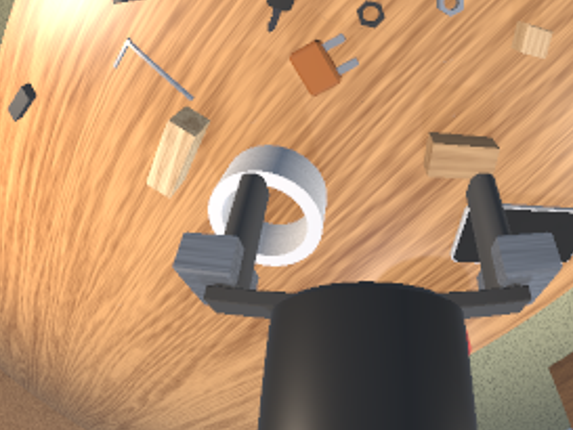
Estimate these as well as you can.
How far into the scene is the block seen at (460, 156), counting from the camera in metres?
Estimated at 0.273 metres.

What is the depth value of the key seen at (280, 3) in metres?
Close to 0.249 metres.

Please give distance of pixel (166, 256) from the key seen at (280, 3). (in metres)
Roughly 0.320 metres in a straight line.

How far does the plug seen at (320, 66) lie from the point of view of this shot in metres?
I'd estimate 0.262 metres.

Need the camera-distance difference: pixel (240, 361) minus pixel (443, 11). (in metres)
About 0.338 metres further away.

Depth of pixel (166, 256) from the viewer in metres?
The camera is 0.442 metres from pixel (166, 256).

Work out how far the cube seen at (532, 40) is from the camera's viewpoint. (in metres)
Approximately 0.206 metres.

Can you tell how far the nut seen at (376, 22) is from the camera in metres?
0.237 metres.

